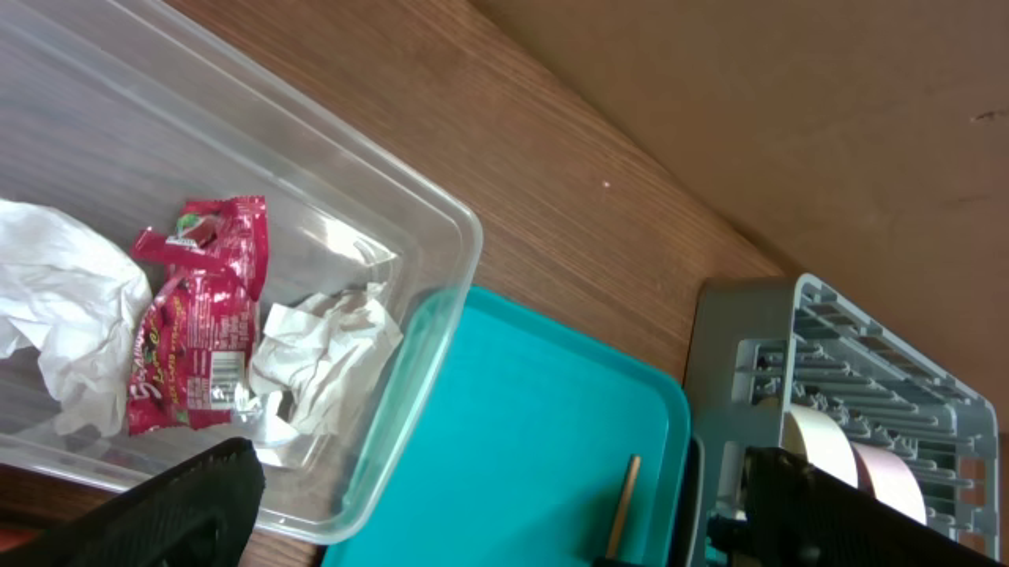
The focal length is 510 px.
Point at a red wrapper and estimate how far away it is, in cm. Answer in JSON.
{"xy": [197, 336], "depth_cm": 28.6}
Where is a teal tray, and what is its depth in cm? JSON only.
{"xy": [547, 407], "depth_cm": 42.7}
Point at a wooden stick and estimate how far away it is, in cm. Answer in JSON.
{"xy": [636, 459], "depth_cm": 46.7}
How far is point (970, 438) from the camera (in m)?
0.685
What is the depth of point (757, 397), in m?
0.456
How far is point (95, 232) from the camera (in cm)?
25.9
